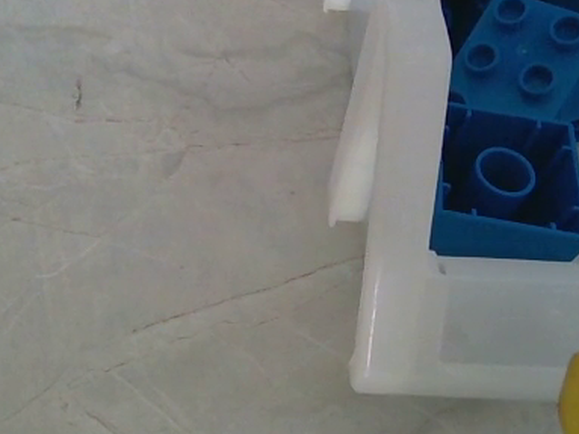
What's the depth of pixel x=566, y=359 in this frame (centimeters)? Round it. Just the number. 12
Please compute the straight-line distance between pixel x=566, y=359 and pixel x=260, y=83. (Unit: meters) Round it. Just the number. 0.12
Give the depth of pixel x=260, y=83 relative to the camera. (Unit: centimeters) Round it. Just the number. 20
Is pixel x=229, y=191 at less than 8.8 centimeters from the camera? No.
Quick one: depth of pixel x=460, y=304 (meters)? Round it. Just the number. 0.12
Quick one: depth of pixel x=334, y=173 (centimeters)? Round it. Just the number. 17
